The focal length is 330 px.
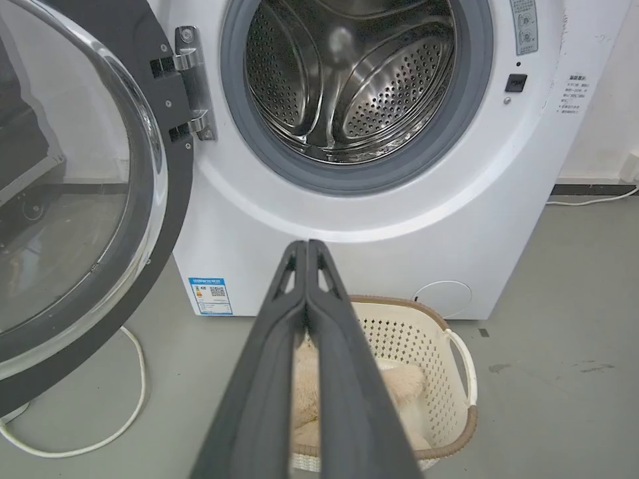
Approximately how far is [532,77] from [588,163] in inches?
34.54

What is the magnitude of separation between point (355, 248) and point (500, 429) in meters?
0.385

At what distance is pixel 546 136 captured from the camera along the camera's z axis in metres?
0.423

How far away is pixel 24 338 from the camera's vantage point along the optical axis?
269 millimetres

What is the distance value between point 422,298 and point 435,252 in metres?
0.117

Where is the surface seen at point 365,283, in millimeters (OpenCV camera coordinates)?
(83, 82, 605)

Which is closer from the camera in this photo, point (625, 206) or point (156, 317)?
point (156, 317)

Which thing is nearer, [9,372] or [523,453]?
[9,372]

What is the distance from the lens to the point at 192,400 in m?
0.575

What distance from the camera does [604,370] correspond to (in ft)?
2.001

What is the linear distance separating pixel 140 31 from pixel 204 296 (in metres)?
0.464

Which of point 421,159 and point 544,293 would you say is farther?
point 544,293

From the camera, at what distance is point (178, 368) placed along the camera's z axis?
62.4 centimetres

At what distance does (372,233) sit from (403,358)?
244mm

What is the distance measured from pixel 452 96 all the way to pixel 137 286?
474mm

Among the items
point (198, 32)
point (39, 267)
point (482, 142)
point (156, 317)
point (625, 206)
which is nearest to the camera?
point (39, 267)

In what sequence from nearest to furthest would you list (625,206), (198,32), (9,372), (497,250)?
(9,372) < (198,32) < (497,250) < (625,206)

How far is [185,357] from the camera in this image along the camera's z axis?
2.104ft

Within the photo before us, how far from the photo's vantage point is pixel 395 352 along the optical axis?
60.0cm

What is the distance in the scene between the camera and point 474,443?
52.2cm

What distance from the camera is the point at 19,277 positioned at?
0.299 metres

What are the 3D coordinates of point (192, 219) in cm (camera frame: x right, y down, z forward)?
(-20.7, -3.2, 52.5)

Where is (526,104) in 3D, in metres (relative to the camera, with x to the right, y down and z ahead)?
(0.270, -0.177, 0.416)
